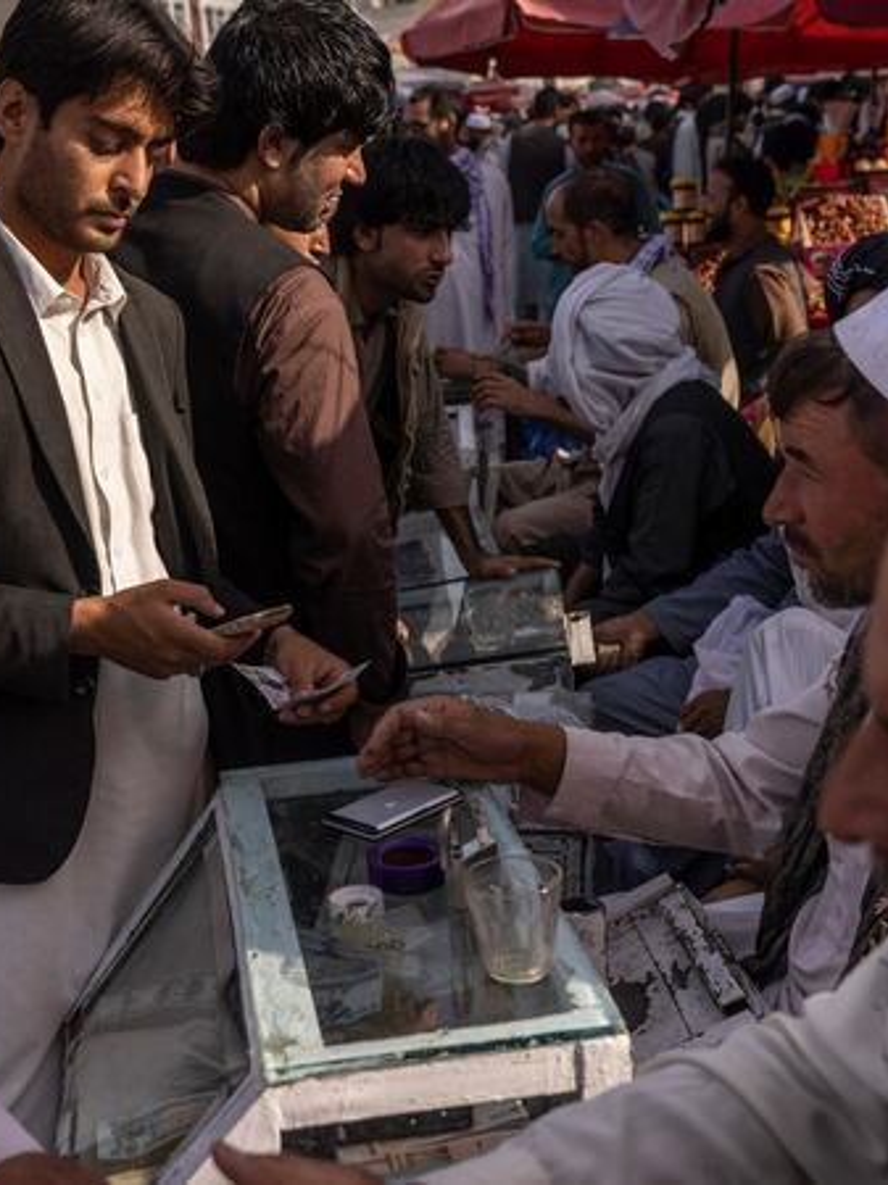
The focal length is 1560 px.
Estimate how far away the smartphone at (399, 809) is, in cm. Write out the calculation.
Opposite edges: (339, 830), (450, 786)
Real span across the view ≈ 17.2 cm
Span in pixels = sqrt((450 - 339)^2 + (830 - 786)^2) = 119 px
Depth = focal length * real span / span in pixels = 1560 * 17.2 / 119 = 225.5 cm
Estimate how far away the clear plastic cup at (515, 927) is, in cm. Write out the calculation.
Opposite edges: (509, 856), (509, 986)
Real span across the view ≈ 15.4 cm
Span in pixels = 986 - 856 = 130 px
Depth = focal length * real span / span in pixels = 1560 * 15.4 / 130 = 184.8 cm
